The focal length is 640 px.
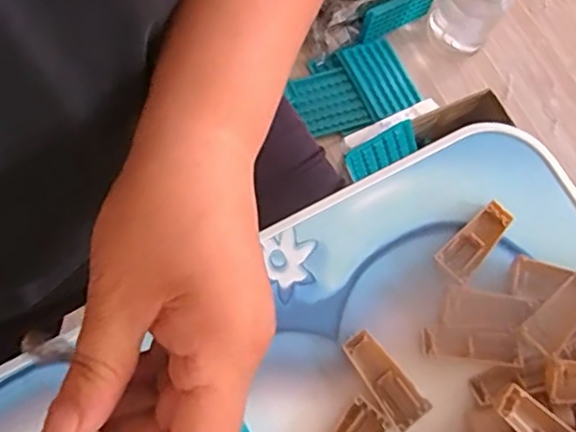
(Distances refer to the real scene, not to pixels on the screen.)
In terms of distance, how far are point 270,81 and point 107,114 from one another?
0.069 meters

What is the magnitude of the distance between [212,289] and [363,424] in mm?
149

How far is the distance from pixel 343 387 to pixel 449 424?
5.5 centimetres

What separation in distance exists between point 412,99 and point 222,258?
0.782 m

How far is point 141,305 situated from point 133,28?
100mm

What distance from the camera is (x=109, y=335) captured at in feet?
0.724

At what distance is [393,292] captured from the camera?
349mm

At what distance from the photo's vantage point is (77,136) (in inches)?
9.72

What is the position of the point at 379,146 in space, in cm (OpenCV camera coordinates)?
(11.3, -8.9, 78.4)

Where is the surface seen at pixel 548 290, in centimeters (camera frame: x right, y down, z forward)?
(13.9, 3.8, 34.8)

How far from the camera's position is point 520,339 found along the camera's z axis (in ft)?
1.106

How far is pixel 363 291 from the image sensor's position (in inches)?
13.78

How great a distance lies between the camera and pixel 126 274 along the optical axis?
0.221 meters

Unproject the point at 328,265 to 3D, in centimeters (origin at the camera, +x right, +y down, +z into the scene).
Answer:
(2.2, 2.5, 35.1)

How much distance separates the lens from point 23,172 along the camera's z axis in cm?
24.4

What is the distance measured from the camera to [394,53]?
3.137 feet

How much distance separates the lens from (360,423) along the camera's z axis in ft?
1.074

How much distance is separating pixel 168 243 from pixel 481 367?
0.194 meters
